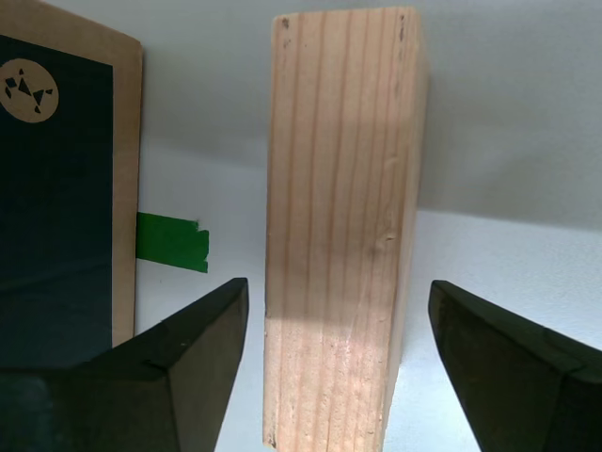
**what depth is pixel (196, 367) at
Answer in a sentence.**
It's roughly 6.8 cm from the lens.

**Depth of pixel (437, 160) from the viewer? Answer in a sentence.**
I'd estimate 14.3 cm.

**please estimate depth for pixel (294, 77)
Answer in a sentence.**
The depth is 8.9 cm.

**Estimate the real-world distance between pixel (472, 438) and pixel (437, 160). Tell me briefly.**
Roughly 11.8 cm.

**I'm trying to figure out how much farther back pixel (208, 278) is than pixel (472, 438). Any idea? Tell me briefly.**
About 3.1 cm further away.

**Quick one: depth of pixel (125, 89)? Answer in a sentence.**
It's 16.7 cm away.

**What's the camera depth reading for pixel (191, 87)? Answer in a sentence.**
It's 17.2 cm away.

